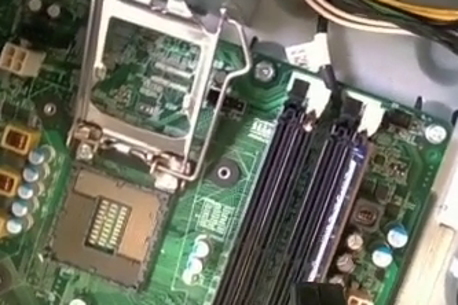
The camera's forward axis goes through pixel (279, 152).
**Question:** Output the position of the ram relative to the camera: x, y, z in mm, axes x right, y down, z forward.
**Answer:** [21, 19, 196]

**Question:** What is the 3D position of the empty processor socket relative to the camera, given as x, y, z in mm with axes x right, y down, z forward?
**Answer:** [-68, 26, 220]

